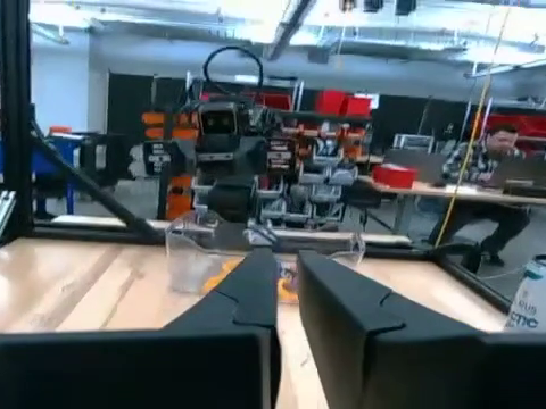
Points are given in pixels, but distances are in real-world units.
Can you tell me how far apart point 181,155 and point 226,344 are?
0.523 meters

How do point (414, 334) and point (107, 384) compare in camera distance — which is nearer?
point (107, 384)

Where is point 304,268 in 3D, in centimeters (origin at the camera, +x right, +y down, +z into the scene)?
(0.8, 1.7, 9.6)

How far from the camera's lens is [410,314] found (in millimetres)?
65

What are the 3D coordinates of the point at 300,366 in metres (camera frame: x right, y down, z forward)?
(0.029, 0.172, 0.393)

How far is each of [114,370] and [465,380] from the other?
0.035 metres

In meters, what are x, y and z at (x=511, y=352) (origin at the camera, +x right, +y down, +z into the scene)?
(0.021, 0.013, 0.035)

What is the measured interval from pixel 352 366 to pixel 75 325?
0.444 meters

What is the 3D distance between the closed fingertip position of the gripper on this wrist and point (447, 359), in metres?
0.070

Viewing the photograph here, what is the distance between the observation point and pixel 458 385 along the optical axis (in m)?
0.040

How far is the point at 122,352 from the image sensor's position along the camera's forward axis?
3.2 centimetres

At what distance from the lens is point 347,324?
70mm

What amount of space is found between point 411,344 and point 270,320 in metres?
0.022

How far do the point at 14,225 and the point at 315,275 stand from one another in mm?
718

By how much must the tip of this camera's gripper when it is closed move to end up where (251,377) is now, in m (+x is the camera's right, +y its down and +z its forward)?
(-0.004, -0.002, -0.074)

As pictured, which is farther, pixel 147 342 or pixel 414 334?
pixel 414 334

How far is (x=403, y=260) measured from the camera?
2.524ft

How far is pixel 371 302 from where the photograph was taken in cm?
6.9

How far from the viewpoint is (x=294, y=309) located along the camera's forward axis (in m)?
0.518

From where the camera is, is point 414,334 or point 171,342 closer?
point 171,342

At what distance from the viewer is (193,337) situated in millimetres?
33

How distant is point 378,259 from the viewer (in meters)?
0.761

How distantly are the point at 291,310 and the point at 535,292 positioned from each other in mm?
284
